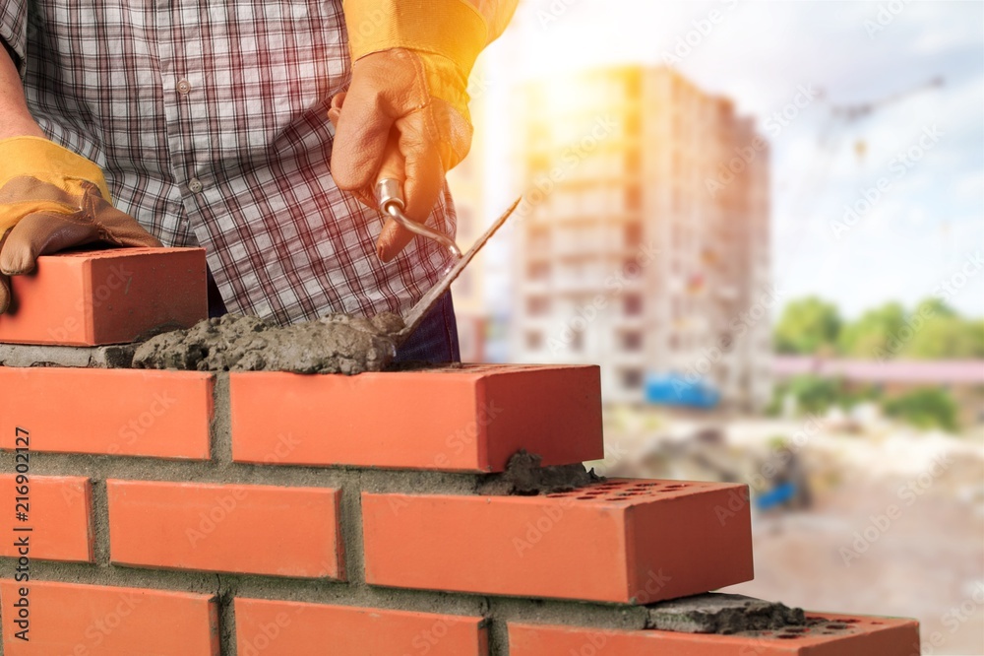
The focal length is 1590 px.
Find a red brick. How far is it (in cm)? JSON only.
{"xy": [563, 543], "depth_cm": 97.1}
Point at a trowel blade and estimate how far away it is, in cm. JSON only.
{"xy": [449, 279], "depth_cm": 106.8}
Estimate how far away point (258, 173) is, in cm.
139.3
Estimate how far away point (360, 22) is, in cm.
123.8
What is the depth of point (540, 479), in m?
1.017
